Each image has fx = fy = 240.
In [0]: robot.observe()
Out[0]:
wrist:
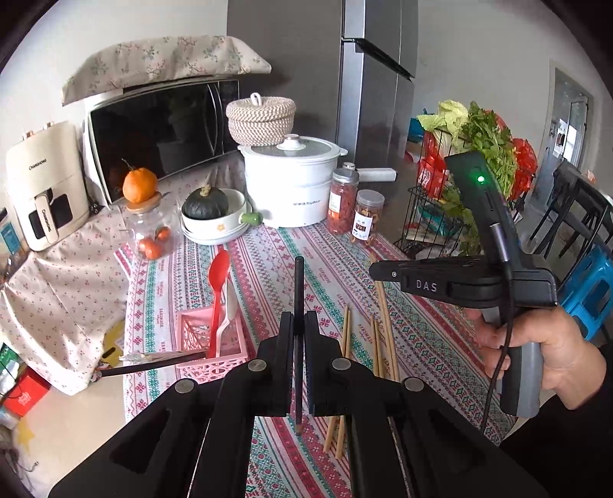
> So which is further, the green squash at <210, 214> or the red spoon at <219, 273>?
green squash
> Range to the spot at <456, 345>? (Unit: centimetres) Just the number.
31.7
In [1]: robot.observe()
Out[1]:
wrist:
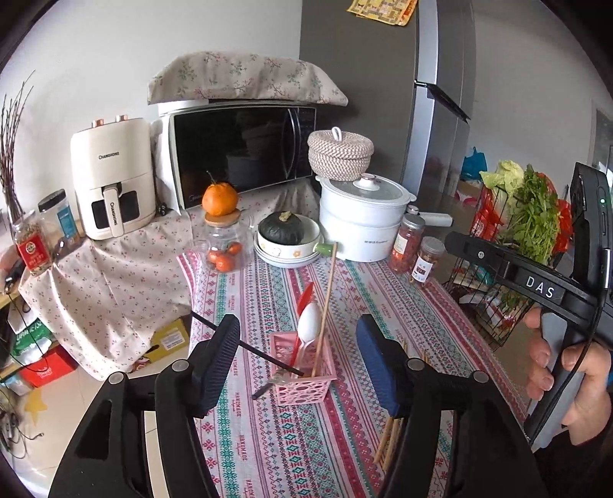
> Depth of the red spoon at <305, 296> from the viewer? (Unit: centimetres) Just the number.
30.2
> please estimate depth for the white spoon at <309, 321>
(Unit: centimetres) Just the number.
29.2
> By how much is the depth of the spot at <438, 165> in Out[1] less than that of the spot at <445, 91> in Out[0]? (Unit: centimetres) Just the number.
103.6
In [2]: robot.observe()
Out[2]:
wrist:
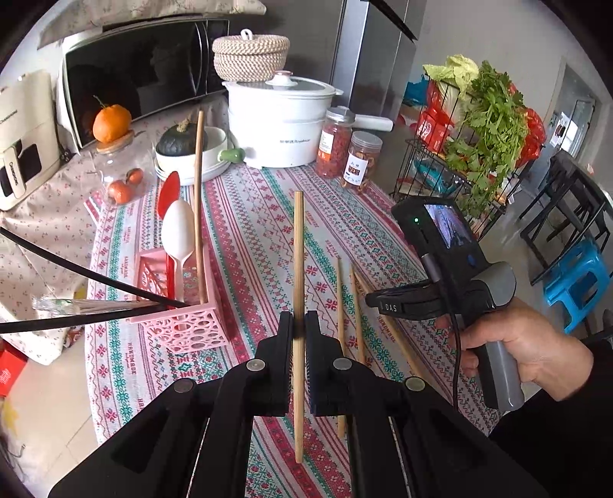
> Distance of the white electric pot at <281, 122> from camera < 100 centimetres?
Yep
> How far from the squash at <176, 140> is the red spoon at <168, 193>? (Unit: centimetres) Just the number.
26.6
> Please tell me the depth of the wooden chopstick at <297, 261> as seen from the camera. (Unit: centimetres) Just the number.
14.6
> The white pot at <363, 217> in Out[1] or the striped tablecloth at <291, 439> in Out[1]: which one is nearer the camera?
striped tablecloth
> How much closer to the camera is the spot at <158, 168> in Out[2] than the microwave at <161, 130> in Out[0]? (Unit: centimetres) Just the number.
7.8
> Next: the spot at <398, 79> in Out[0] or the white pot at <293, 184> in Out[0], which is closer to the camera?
white pot at <293, 184> in Out[0]
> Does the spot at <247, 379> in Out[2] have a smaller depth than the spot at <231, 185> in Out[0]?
Yep
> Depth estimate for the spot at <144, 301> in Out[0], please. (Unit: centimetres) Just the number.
37.9
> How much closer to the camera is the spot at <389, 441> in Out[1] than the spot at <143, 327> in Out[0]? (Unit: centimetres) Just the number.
8.8
